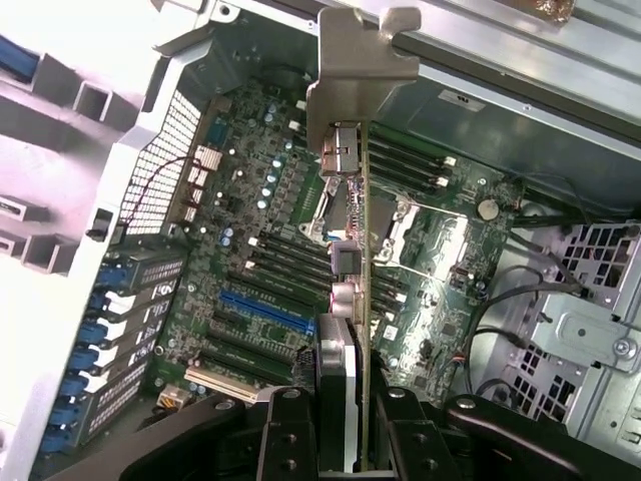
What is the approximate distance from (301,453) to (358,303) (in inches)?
2.46

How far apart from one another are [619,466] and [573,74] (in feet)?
1.40

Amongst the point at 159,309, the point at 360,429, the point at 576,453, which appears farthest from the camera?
the point at 159,309

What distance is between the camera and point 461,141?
1.126 ft

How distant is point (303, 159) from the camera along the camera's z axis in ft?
1.24

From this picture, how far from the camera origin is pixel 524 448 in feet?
0.28

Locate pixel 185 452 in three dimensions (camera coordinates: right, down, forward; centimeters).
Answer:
(-3.0, 4.6, 8.6)

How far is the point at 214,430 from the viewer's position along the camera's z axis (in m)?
0.09

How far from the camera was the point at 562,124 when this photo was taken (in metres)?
0.23

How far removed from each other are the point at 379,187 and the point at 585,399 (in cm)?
24.4

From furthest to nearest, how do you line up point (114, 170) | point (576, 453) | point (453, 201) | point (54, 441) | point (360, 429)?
point (453, 201)
point (54, 441)
point (114, 170)
point (360, 429)
point (576, 453)

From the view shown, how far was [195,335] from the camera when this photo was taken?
386 mm

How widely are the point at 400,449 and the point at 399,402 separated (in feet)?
0.08

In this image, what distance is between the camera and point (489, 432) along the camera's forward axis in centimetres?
9.2

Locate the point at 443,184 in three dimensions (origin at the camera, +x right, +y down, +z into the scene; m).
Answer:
(0.114, -0.055, 0.362)

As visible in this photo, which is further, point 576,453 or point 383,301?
point 383,301

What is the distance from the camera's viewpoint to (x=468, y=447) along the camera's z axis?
96 mm

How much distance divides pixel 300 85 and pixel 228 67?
8.2cm

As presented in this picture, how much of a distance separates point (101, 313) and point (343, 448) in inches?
8.95

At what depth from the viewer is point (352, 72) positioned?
101 millimetres

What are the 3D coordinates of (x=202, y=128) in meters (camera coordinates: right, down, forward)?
(-0.105, -0.105, 0.354)

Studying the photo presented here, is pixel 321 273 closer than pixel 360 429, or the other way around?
pixel 360 429

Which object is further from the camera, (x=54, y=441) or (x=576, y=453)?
(x=54, y=441)
